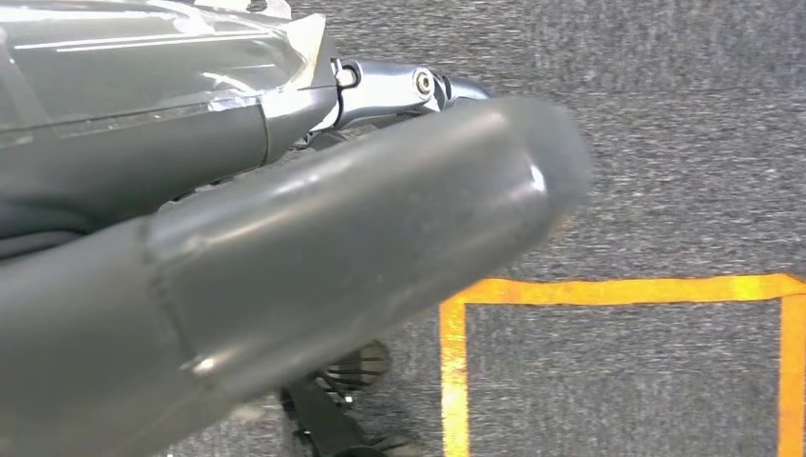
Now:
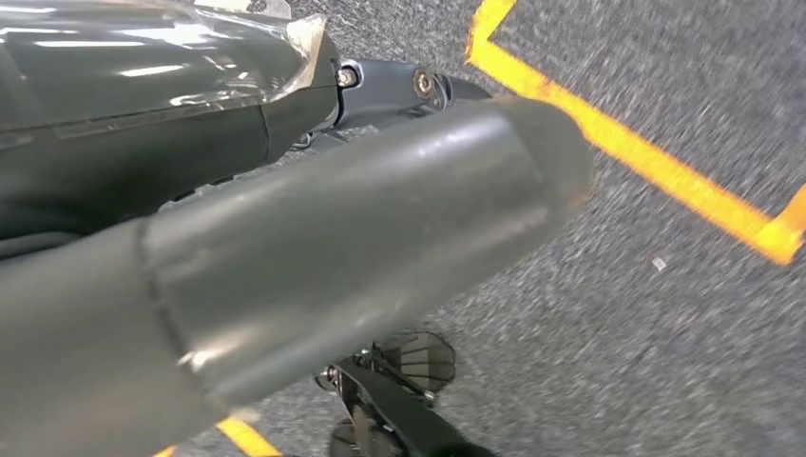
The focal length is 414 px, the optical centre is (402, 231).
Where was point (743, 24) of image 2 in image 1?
[612, 54]
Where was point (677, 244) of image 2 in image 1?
[562, 242]
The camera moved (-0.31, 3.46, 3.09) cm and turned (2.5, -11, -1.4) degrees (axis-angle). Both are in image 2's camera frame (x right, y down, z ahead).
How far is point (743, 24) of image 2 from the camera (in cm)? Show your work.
Same point in image 1: (612, 54)
Lens distortion: small
Without the rotation = (612, 54) rotated by (-2.5, 11, 1.4) degrees = (724, 61)
Disparity in y = 61 − 24 = 37 px
Pixels from centre = 61 − 231 = -170 px
Depth = (focal length × move down − pixels from centre × move ahead) ÷ disparity = (414 × 3.46 − (-170) × 3.09) ÷ 37 = (1432.44 − (-525.3)) ÷ 37 = 1957.74 ÷ 37 = 52.9 cm
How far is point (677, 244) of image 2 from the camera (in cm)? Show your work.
Same point in image 1: (562, 242)
Lens distortion: small
Without the rotation = (562, 242) rotated by (-2.5, 11, 1.4) degrees = (662, 268)
Disparity in y = 268 − 244 = 24 px
Pixels from centre = 268 − 231 = 37 px
Depth = (focal length × move down − pixels from centre × move ahead) ÷ disparity = (414 × 3.46 − 37 × 3.09) ÷ 24 = (1432.44 − 114.33) ÷ 24 = 1318.11 ÷ 24 = 54.9 cm
